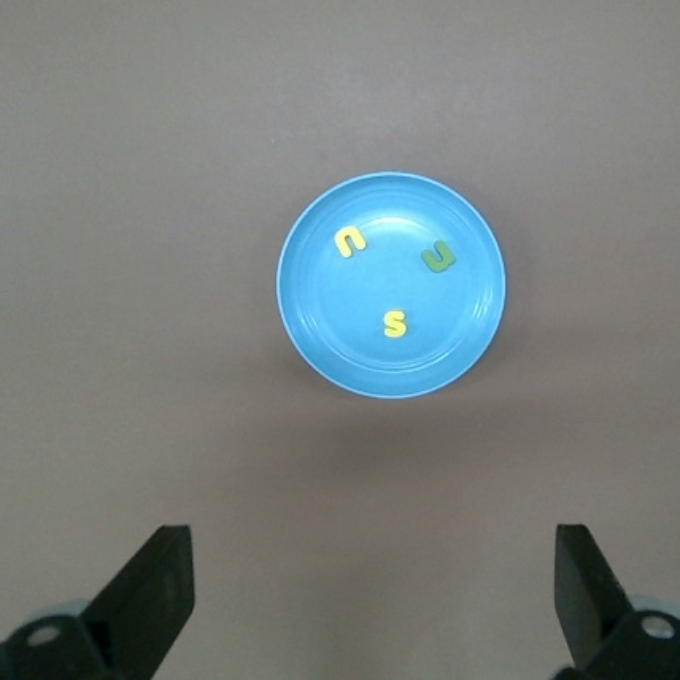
> Give the depth of the blue plate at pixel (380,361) relative to the camera. Roughly is fine. Reply in plain English.
Estimated at 557 millimeters.
> aligned with the blue plate within 20 millimeters? (yes/no)
No
